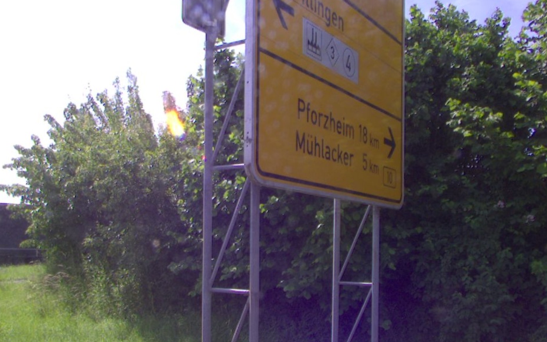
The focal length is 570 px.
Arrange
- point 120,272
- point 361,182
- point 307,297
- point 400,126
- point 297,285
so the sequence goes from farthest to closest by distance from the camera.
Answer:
point 120,272, point 307,297, point 297,285, point 400,126, point 361,182

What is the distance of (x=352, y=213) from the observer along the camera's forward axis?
7510 millimetres

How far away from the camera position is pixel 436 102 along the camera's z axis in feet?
27.5

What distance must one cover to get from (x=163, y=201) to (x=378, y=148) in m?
5.95

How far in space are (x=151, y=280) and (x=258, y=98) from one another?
27.7 feet

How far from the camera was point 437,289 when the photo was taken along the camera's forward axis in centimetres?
733

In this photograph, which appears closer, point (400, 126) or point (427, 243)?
point (400, 126)

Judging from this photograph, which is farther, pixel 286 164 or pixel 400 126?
pixel 400 126

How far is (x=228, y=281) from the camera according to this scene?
9124 millimetres

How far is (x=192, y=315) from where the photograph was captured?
10.0 m

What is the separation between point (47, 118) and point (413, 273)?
31.3 ft

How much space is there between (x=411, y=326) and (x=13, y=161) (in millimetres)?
13004

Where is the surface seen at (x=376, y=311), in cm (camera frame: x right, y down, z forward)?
(142, 185, 783)

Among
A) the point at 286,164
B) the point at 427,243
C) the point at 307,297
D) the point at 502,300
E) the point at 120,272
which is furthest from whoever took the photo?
the point at 120,272

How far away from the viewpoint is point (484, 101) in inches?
310

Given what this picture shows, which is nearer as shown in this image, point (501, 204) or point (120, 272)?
point (501, 204)

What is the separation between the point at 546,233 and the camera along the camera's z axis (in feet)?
25.2

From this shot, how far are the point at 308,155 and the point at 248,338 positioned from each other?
4945 millimetres

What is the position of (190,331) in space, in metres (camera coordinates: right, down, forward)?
(-1.39, 2.57, 9.32)

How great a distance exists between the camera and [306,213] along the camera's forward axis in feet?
25.9

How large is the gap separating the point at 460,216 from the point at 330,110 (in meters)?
4.03

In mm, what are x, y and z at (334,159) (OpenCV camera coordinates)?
(470, -79, 4582)

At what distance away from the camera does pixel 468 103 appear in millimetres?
8300
